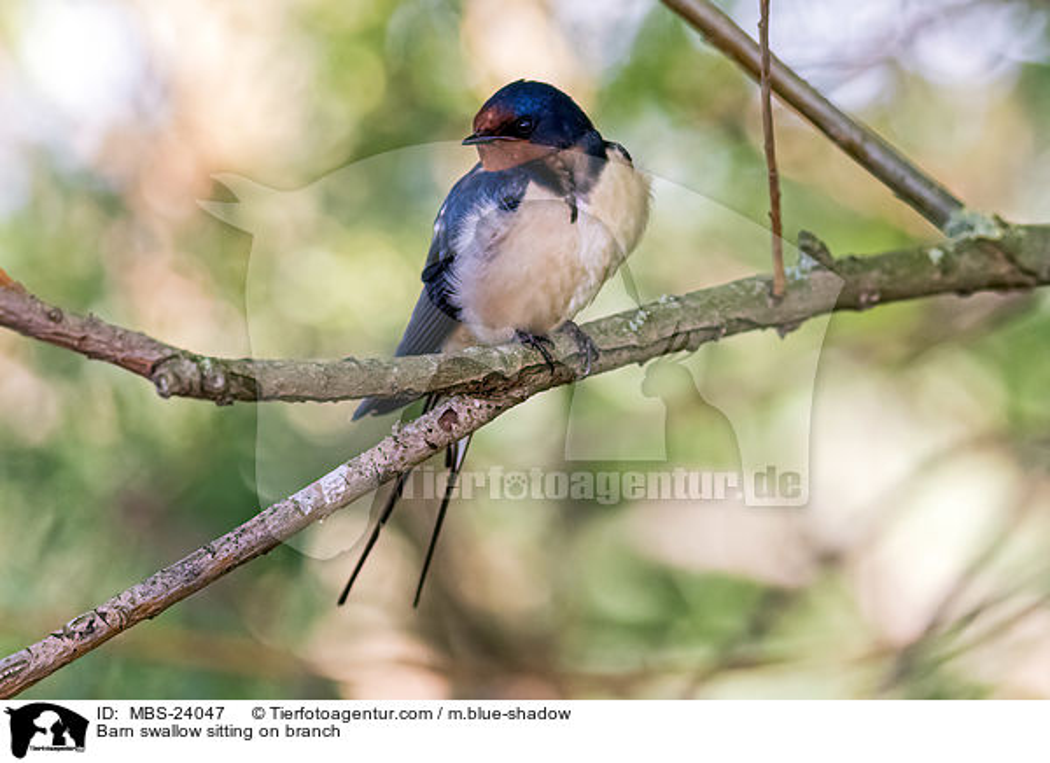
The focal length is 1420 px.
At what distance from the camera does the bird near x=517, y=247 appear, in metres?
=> 0.402
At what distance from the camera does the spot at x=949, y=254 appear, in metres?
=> 0.446
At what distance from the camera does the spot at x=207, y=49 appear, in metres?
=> 0.443
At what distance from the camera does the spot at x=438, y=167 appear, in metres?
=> 0.422
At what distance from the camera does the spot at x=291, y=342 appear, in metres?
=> 0.413
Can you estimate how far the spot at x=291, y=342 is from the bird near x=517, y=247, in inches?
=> 2.8
